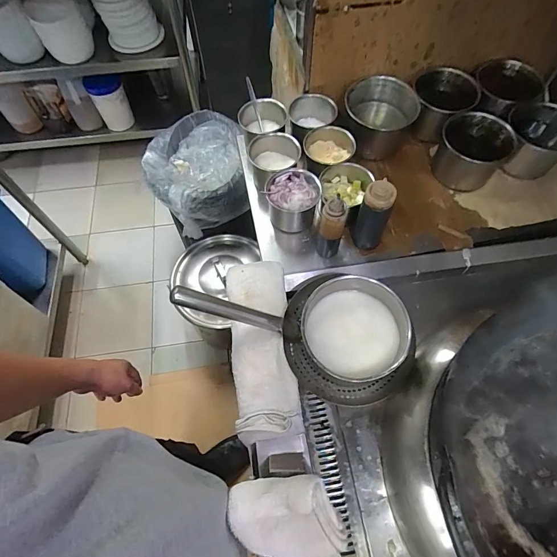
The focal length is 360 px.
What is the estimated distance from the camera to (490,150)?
2.687ft

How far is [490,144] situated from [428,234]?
0.882 feet

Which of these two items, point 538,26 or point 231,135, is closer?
point 538,26

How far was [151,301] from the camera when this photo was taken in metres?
1.580

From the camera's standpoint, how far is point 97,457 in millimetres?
353

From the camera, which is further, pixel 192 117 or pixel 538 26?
pixel 192 117

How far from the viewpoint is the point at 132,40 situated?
1391 millimetres

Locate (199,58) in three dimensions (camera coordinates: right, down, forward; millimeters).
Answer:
(-407, -1132, 1853)

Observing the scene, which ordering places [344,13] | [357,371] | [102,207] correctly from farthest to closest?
[102,207], [344,13], [357,371]

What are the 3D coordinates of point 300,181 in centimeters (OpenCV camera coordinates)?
(4.8, -20.6, 76.7)

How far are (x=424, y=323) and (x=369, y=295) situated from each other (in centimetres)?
18.5

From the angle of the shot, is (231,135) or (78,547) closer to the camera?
(78,547)

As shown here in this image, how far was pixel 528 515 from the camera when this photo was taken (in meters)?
0.438

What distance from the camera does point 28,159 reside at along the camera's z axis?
1.764m

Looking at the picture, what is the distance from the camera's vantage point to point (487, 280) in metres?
0.752

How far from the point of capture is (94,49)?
1.478 metres

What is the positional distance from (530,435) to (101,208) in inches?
73.66

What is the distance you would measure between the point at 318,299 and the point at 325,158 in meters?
0.396

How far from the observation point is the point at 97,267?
159.3cm

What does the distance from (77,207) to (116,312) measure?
604mm

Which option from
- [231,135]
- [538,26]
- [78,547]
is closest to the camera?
[78,547]

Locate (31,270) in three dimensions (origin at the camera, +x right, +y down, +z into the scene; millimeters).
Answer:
(-866, -27, 1261)

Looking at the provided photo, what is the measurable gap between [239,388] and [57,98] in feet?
5.395
